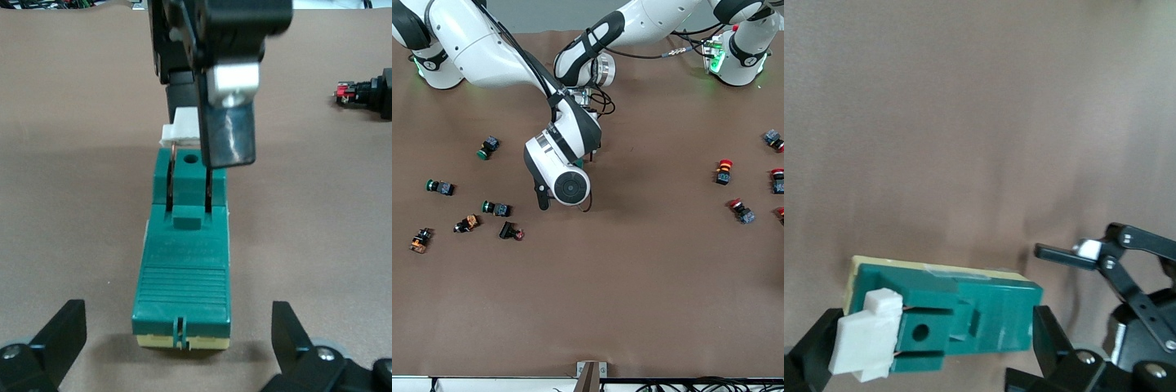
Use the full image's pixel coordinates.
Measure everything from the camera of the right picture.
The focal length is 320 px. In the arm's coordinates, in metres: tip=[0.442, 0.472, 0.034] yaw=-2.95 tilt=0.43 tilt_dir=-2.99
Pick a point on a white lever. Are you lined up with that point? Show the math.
White lever: at (868, 343)
Spot straight below the gripper: (939, 312)
Offset right in the picture ≈ -0.039 m
Offset up in the picture ≈ 0.004 m
Picture right, in the arm's axes = (cos(yaw), sin(yaw)) = (cos(-2.95), sin(-2.95)) = (-0.982, -0.190)
Picture up, in the arm's axes = (-sin(yaw), cos(yaw)) = (0.190, -0.982)
Move = offset right * picture right + offset up * picture up = -0.039 * (-0.982, -0.190) + 0.004 * (0.190, -0.982) = (0.039, 0.003) m
New position = tip + move = (0.442, 0.472) + (0.039, 0.003) = (0.481, 0.475) m
Length of the move = sqrt(0.039^2 + 0.003^2) = 0.039 m
Lined up (within 0.02 m)? 0.039 >= 0.02, so no
